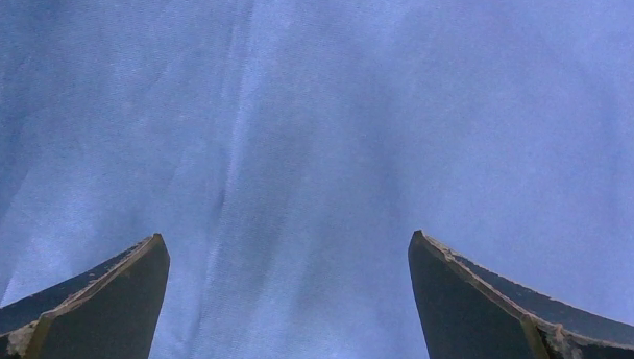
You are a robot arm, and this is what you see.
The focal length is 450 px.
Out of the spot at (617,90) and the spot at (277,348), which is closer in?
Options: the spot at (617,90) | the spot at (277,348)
the spot at (277,348)

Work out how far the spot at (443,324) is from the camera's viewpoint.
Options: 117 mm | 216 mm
117 mm

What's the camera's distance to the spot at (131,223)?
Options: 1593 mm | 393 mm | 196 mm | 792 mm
196 mm

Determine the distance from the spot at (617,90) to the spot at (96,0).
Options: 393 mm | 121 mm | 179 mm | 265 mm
265 mm

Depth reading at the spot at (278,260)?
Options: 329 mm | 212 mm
212 mm

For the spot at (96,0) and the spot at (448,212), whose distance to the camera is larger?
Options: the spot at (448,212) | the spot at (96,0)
the spot at (448,212)

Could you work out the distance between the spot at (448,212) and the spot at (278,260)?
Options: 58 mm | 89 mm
89 mm

